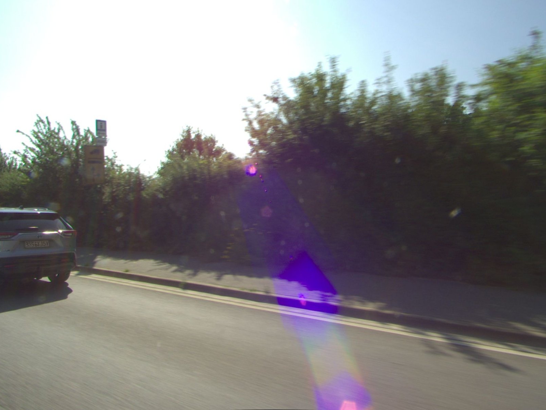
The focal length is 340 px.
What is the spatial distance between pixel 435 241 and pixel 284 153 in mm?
4121

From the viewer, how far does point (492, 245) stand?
6678 millimetres

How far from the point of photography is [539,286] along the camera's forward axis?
19.7ft

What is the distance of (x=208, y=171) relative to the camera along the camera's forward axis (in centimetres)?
1066

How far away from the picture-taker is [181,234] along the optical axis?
11093 millimetres

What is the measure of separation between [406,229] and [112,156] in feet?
44.1

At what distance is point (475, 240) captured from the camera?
21.9ft

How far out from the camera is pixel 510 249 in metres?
6.26

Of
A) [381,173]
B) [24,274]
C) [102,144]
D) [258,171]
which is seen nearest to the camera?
[24,274]

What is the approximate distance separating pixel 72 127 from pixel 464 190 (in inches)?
569

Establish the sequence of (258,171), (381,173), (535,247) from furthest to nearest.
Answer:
(258,171), (381,173), (535,247)

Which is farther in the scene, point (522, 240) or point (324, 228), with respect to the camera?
point (324, 228)

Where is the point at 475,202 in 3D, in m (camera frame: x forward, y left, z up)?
(6.76, -4.07, 0.05)

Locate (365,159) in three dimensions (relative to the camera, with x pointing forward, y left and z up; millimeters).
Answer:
(7692, -2115, 1006)

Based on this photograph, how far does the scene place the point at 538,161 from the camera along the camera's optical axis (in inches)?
241

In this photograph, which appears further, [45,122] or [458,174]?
[45,122]

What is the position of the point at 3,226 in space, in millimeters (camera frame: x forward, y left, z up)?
(5767, 4648, -362)

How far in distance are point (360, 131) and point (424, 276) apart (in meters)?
3.47

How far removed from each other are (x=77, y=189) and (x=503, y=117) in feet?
48.5

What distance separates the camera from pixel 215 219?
33.5 ft

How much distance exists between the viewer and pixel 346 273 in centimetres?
764

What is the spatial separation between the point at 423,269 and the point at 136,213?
9690mm

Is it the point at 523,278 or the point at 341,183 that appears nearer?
the point at 523,278
